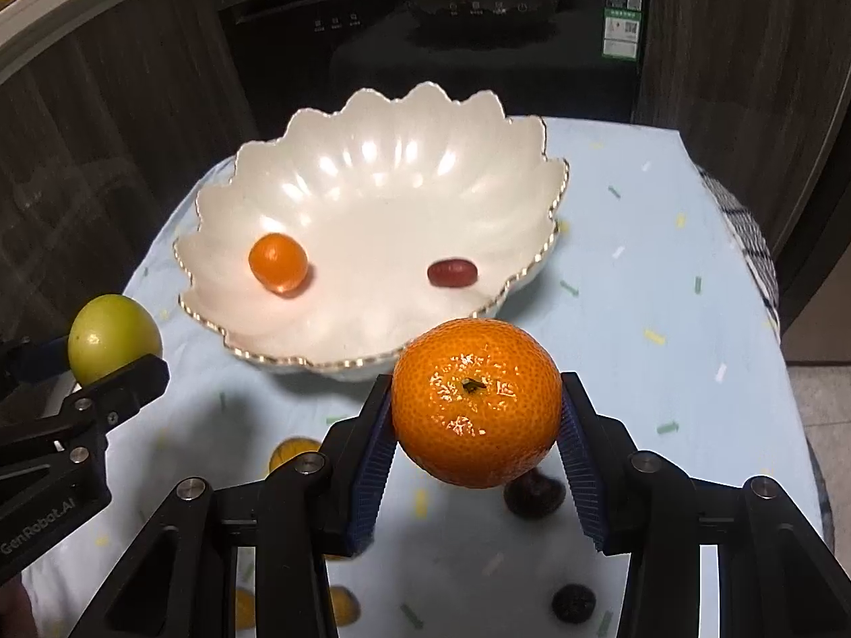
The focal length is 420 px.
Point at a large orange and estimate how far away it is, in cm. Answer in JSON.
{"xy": [475, 389], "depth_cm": 9.3}
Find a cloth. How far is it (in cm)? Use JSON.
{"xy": [647, 301], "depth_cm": 26.4}
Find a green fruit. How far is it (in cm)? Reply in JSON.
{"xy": [131, 332], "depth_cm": 12.4}
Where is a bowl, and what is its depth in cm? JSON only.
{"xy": [381, 186], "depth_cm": 35.9}
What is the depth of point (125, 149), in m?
0.384
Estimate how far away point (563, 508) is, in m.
0.185
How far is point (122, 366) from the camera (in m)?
0.115
